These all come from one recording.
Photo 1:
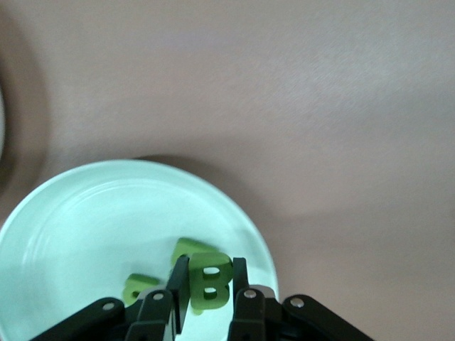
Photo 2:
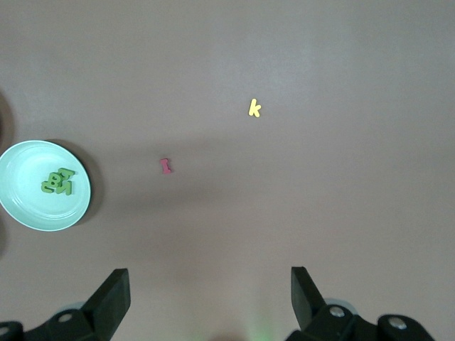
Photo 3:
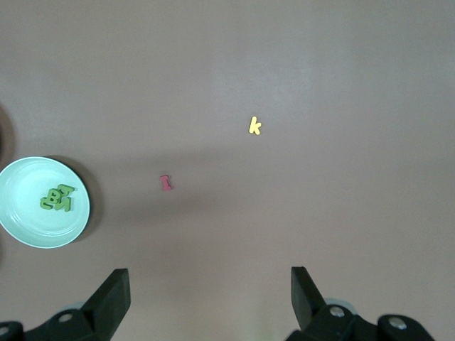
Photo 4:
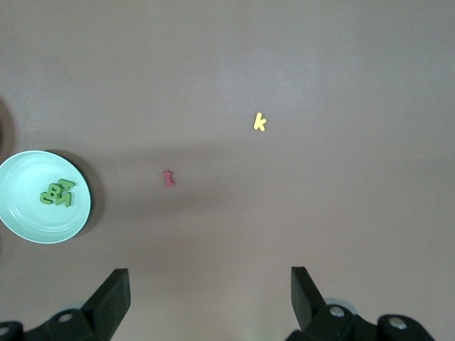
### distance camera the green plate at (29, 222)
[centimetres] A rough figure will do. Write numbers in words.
fifty-eight centimetres

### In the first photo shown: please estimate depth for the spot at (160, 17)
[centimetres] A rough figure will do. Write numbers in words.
eighteen centimetres

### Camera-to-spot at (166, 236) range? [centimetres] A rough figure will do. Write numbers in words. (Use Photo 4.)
sixty centimetres

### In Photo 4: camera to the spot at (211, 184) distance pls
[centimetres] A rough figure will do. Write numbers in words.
fifty-eight centimetres

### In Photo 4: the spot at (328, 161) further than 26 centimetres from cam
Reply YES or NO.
YES

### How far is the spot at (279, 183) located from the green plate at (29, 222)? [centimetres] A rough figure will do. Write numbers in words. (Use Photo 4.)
fifty-four centimetres

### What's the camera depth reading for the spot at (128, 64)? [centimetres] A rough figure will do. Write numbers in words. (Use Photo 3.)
fifty-four centimetres

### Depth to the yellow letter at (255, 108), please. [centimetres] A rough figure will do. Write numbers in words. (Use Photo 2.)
fifty-six centimetres

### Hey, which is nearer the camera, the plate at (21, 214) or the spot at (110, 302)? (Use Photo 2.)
the spot at (110, 302)

